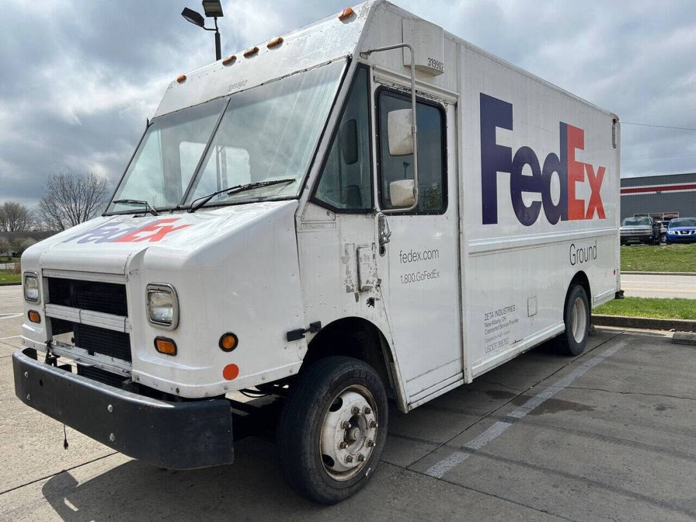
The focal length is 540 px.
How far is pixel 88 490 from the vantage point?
373 cm

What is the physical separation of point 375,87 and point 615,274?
6.30 m

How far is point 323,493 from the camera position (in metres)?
3.25

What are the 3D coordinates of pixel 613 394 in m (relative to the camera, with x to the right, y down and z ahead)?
(2.64, 1.33, 5.39)

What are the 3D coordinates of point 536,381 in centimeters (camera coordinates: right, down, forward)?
(207, 133, 595)

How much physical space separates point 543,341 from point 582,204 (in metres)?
2.07

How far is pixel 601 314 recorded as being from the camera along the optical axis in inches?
353

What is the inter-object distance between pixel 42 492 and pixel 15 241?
44681mm

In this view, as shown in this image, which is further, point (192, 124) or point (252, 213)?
point (192, 124)

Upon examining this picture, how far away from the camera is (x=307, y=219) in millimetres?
3158

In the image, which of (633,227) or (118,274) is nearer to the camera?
(118,274)

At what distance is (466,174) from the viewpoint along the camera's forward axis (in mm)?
4531

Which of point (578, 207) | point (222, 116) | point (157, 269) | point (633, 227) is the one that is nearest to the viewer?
point (157, 269)

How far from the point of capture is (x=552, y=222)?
241 inches

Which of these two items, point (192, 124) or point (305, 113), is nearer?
point (305, 113)

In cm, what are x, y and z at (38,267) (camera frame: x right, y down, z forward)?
(-212, 4, 372)

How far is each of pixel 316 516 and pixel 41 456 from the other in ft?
8.15

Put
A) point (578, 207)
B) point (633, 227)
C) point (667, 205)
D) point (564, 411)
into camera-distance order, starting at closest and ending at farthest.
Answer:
point (564, 411) → point (578, 207) → point (633, 227) → point (667, 205)

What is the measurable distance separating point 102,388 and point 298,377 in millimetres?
1089

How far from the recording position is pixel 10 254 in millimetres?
39500

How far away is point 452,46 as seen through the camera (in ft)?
14.5

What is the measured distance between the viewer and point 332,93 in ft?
11.0

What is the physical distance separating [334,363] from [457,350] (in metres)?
1.49
